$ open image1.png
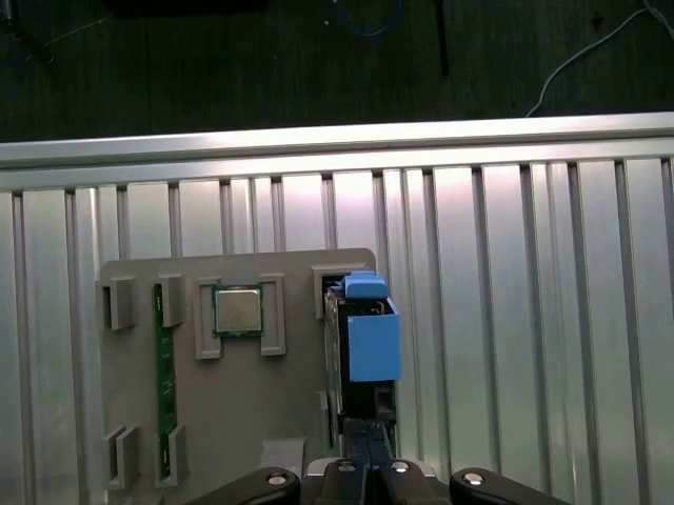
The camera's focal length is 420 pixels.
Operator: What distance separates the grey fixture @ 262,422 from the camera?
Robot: Around 30.9 centimeters.
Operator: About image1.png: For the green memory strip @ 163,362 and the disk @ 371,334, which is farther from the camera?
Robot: The green memory strip.
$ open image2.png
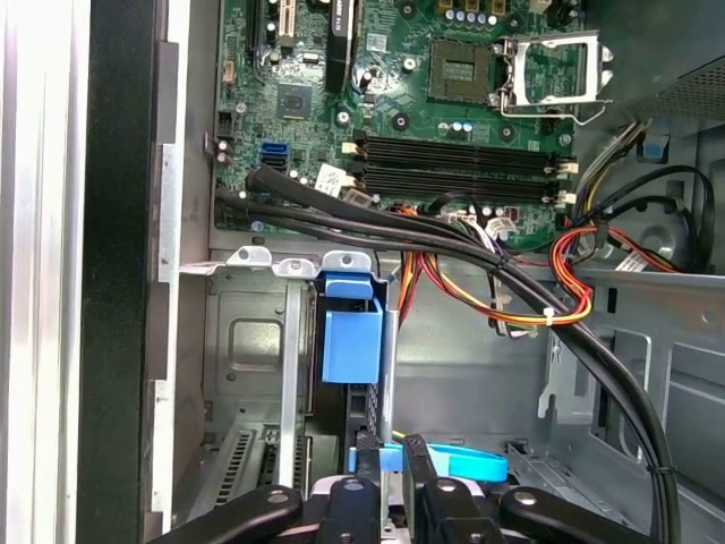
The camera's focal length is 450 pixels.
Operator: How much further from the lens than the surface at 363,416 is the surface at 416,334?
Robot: Around 15.8 centimeters.
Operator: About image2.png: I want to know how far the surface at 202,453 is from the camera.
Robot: Around 27.0 centimeters.
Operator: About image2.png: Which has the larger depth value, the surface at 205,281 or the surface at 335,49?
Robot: The surface at 205,281.
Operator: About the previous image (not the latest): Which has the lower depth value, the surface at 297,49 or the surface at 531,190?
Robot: The surface at 531,190.
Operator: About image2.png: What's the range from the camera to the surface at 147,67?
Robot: Around 13.4 centimeters.
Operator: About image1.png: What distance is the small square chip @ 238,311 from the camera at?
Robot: Around 29.8 centimeters.
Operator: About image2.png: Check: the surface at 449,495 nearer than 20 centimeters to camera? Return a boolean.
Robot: True
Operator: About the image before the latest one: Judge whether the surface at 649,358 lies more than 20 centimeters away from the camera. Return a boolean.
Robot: True
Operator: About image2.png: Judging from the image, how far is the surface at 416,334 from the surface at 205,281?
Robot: Around 15.2 centimeters.
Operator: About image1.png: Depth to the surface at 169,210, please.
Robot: Around 31.9 centimeters.
